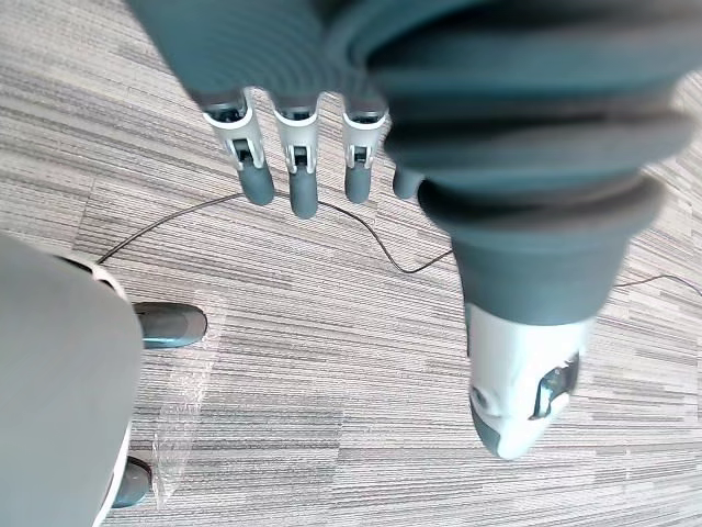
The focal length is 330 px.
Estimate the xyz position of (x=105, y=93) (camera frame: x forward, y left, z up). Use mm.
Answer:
(509, 386, 268)

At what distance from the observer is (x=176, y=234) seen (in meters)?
0.54

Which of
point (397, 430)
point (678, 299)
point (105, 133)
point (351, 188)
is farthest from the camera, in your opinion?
point (678, 299)

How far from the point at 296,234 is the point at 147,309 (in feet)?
0.88

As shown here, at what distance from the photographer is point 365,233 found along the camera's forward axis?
2.284 ft

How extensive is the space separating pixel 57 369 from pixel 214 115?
15.0cm

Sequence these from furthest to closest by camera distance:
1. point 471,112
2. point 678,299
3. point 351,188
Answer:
point 678,299
point 351,188
point 471,112

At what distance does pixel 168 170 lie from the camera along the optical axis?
53.9cm

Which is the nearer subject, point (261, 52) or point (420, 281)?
point (261, 52)

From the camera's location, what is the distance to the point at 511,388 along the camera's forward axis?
0.281ft

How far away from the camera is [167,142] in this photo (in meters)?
0.54

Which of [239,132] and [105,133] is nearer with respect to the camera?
[239,132]

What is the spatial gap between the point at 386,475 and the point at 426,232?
1.703 ft

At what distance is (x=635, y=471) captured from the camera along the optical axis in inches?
40.52

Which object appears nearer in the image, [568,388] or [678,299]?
[568,388]

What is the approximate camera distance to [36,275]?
6.43 inches

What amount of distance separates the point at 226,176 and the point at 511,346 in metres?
0.59

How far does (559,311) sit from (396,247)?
2.172ft

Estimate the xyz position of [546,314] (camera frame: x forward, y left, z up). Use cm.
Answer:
(6.9, -3.9, -0.9)

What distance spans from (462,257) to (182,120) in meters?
0.62

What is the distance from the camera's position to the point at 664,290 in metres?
1.21

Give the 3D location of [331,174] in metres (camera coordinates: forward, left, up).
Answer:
(0.675, 0.057, 0.196)

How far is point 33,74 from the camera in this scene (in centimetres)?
47.1
